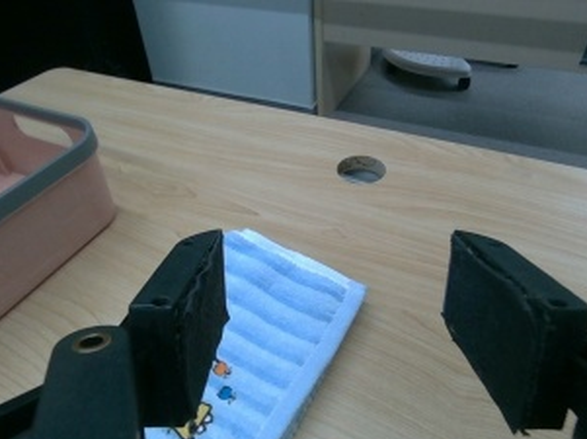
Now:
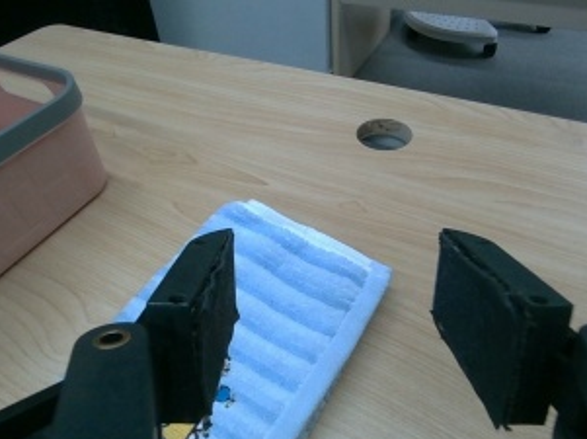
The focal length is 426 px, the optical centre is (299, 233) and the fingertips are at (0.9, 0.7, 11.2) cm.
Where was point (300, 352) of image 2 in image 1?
[290, 356]
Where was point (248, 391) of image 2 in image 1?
[247, 389]
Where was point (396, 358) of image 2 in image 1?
[371, 361]
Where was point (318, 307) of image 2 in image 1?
[305, 319]
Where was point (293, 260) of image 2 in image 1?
[283, 280]
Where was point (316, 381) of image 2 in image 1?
[304, 380]
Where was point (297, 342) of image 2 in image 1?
[287, 348]
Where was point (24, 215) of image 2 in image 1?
[45, 245]
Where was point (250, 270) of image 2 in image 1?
[246, 289]
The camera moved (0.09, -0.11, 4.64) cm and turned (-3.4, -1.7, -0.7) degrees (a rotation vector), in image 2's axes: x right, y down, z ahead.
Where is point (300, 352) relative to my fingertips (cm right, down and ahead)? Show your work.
Match in image 1: (290, 356)
Lens distortion: small
With the camera's turn undone = (290, 356) rotated by (3.4, 1.7, 0.7) degrees = (301, 329)
Shift in y = 329 - 352 = -23 px
Pixels from centre = 329 - 233 = 96 px
Depth = (focal length * move down - pixels from centre * move ahead) / shift = (426 * (-0.11) - 96 * 4.64) / (-23) = (-46.86 - 445.44) / (-23) = -492.3 / (-23) = 21.4 cm
Right of the camera = (x - centre x) * depth / focal length = (300 - 299) * 21.4 / 426 = 0.1 cm
Down from the camera = (y - centre y) * depth / focal length = (352 - 233) * 21.4 / 426 = 6.0 cm
From the fingertips = (right, down, depth) - fingertips = (0.1, 6.0, 21.4) - (0.9, 0.7, 11.2) = (-0.8, 5.3, 10.2) cm
If I closed now, would that point be between the fingertips? no
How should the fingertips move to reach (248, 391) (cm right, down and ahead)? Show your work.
Match in image 1: (247, 389)
Lens distortion: small
With the camera's turn undone = (247, 389) rotated by (3.4, 1.7, 0.7) degrees = (259, 360)
Shift in y = 360 - 391 = -31 px
Pixels from centre = 360 - 233 = 127 px
Depth = (focal length * move down - pixels from centre * move ahead) / shift = (426 * (-0.11) - 127 * 4.64) / (-31) = (-46.86 - 589.28) / (-31) = -636.14 / (-31) = 20.5 cm
Right of the camera = (x - centre x) * depth / focal length = (248 - 299) * 20.5 / 426 = -2.5 cm
Down from the camera = (y - centre y) * depth / focal length = (391 - 233) * 20.5 / 426 = 7.6 cm
From the fingertips = (right, down, depth) - fingertips = (-2.5, 7.6, 20.5) - (0.9, 0.7, 11.2) = (-3.4, 6.9, 9.3) cm
If I closed now, would that point be between the fingertips? no
